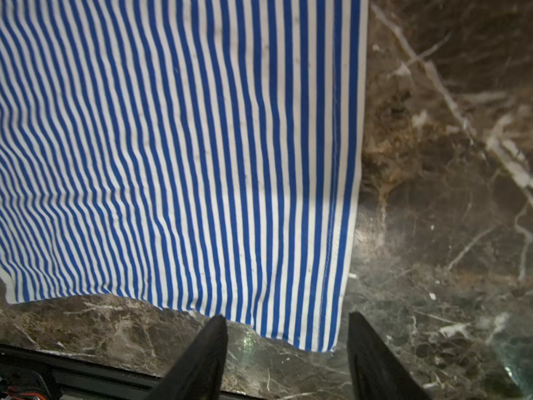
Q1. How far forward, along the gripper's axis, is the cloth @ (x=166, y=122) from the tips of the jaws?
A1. Around 9.6 centimeters.

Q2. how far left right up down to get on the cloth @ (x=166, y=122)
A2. Left 8.4 centimeters, up 6.3 centimeters.

